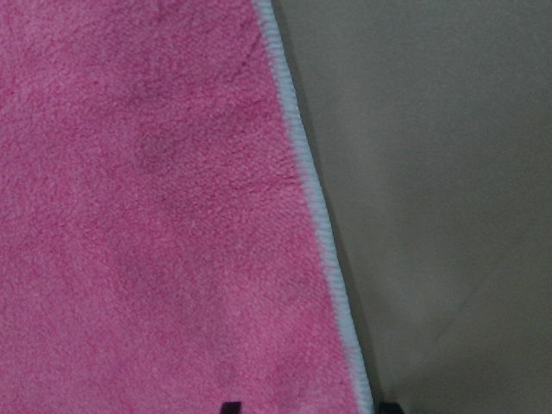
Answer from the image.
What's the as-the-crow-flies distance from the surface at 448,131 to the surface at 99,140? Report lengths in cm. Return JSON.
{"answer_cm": 14.2}
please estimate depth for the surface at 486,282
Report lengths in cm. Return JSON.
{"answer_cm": 13.5}
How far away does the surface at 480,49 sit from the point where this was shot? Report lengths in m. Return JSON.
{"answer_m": 0.127}
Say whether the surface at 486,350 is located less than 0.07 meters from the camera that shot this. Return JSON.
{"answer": false}
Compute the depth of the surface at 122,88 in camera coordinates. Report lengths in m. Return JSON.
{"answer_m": 0.168}
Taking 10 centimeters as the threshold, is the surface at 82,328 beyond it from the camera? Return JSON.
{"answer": true}
